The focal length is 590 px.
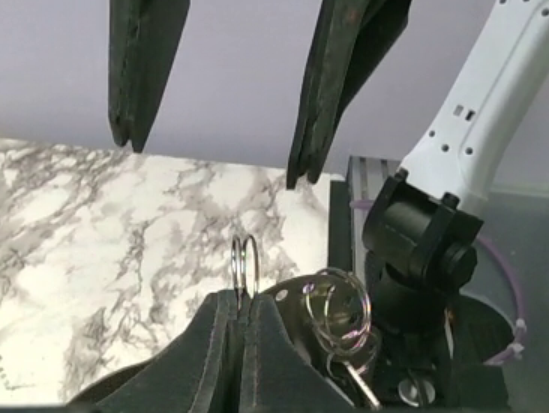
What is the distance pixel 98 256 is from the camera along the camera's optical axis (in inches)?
23.90

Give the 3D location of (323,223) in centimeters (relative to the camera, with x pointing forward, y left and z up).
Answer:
(68.9, -5.7, -2.0)

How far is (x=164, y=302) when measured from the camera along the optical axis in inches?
21.88

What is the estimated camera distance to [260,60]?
0.743 m

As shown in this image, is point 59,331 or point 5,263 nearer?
point 59,331

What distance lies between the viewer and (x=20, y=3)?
2.397 feet

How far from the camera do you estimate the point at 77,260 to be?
0.598 m

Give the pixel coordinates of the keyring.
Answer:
(245, 260)

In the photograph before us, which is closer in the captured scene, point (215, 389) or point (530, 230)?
point (215, 389)

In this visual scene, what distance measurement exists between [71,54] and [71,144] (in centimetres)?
12.7

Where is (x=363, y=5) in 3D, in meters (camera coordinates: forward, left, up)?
(0.142, -0.021, 0.048)

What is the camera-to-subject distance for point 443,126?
0.456 meters

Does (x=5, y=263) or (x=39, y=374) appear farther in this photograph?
(x=5, y=263)

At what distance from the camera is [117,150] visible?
0.794 metres

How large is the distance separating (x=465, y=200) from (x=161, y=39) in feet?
1.099

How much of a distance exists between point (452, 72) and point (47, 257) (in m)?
0.521

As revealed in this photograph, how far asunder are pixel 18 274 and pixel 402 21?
1.651 feet

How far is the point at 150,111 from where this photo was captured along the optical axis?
16.4 centimetres
